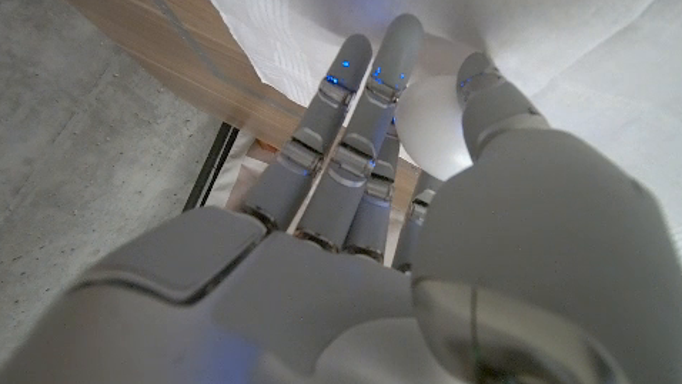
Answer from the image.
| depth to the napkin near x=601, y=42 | 10.9 cm |
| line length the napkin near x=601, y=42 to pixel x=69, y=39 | 53.6 cm |
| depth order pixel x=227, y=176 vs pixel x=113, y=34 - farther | pixel x=227, y=176 |
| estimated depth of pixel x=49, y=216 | 47.9 cm |
